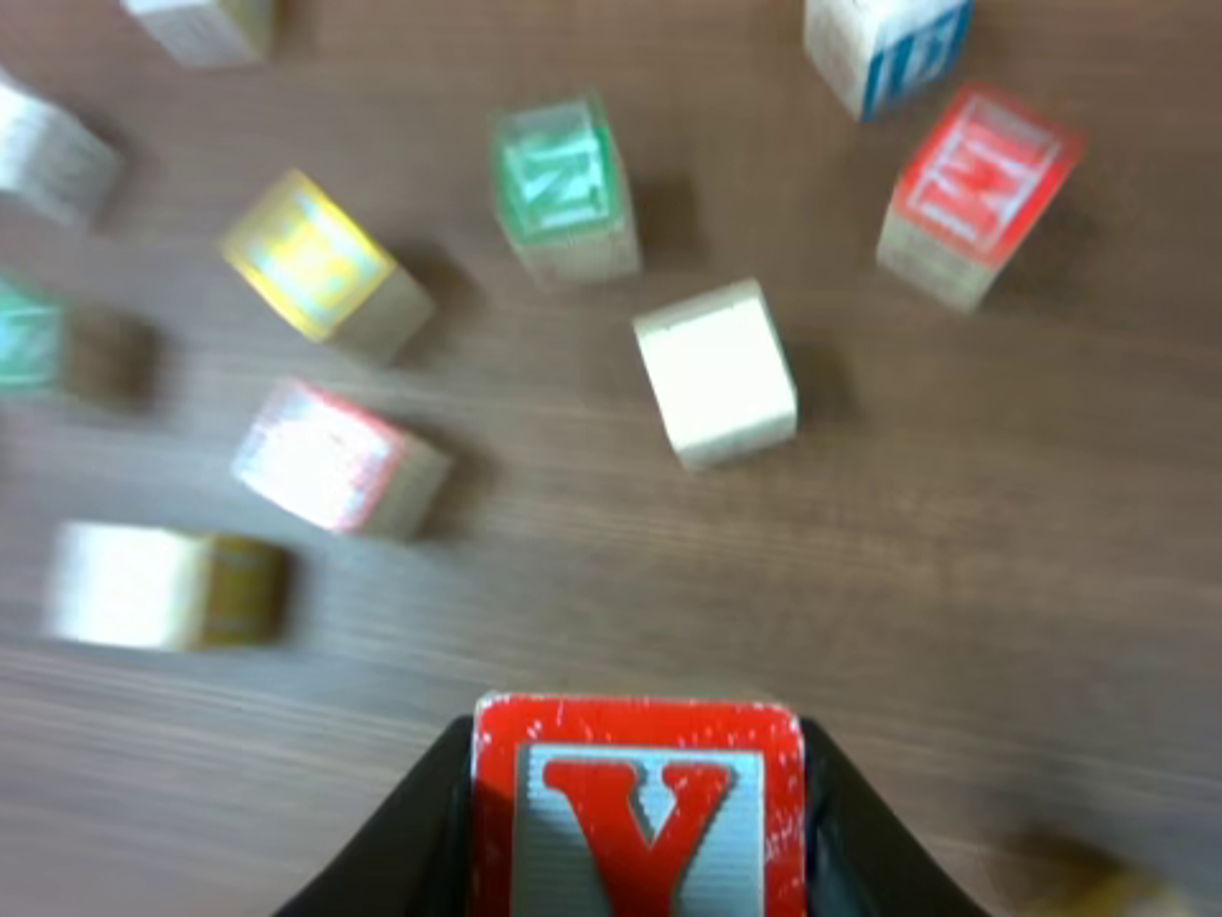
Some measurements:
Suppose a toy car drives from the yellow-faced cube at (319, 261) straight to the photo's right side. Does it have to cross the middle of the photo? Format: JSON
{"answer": "yes"}

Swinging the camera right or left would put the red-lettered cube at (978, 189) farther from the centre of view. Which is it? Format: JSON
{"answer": "left"}

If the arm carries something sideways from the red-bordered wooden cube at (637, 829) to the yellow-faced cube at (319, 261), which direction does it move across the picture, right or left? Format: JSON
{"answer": "left"}

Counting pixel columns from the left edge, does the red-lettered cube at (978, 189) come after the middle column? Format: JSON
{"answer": "yes"}

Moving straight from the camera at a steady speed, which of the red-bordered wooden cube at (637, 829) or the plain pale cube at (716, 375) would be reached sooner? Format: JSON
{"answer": "the red-bordered wooden cube"}

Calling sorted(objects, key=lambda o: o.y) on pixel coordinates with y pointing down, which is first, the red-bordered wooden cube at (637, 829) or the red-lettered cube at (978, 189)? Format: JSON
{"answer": "the red-lettered cube"}

